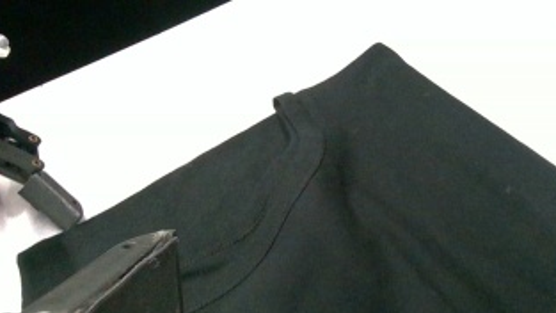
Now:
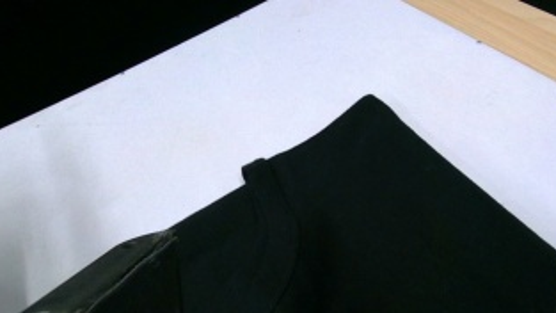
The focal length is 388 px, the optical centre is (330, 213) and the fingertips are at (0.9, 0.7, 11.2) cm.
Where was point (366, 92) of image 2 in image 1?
[376, 41]
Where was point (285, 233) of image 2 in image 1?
[312, 146]
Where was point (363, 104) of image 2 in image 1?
[373, 50]
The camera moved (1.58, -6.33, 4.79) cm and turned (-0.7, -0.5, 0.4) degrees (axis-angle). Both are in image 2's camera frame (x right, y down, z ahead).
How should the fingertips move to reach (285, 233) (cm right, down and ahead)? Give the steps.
Same point in image 1: (312, 146)
Lens distortion: small
With the camera's turn undone = (312, 146) rotated by (0.7, 0.5, -0.4) degrees = (315, 141)
Parallax in y = 141 − 233 = -92 px
Pixels from centre = 141 − 213 = -72 px
Depth = (focal length × move down − pixels from centre × move ahead) ÷ parallax = (388 × (-6.33) − (-72) × 4.79) ÷ (-92) = (-2456.04 − (-344.88)) ÷ (-92) = -2111.16 ÷ (-92) = 22.9 cm
Right of the camera = (x − centre x) × depth ÷ focal length = (285 − 330) × 22.9 ÷ 388 = -2.7 cm
Down from the camera = (y − centre y) × depth ÷ focal length = (233 − 213) × 22.9 ÷ 388 = 1.2 cm
From the fingertips = (right, down, depth) − fingertips = (-2.7, 1.2, 22.9) − (0.9, 0.7, 11.2) = (-3.6, 0.5, 11.7) cm
Would closing now pinch that exact spot? no
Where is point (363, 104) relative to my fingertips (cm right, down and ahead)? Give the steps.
Same point in image 1: (373, 50)
Lens distortion: small
With the camera's turn undone = (373, 50) rotated by (0.7, 0.5, -0.4) degrees = (376, 44)
Parallax in y = 44 − 104 = -60 px
Pixels from centre = 44 − 213 = -169 px
Depth = (focal length × move down − pixels from centre × move ahead) ÷ parallax = (388 × (-6.33) − (-169) × 4.79) ÷ (-60) = (-2456.04 − (-809.51)) ÷ (-60) = -1646.53 ÷ (-60) = 27.4 cm
Right of the camera = (x − centre x) × depth ÷ focal length = (363 − 330) × 27.4 ÷ 388 = 2.3 cm
Down from the camera = (y − centre y) × depth ÷ focal length = (104 − 213) × 27.4 ÷ 388 = -7.7 cm
From the fingertips = (right, down, depth) − fingertips = (2.3, -7.7, 27.4) − (0.9, 0.7, 11.2) = (1.4, -8.4, 16.2) cm
Would closing now pinch that exact spot? no
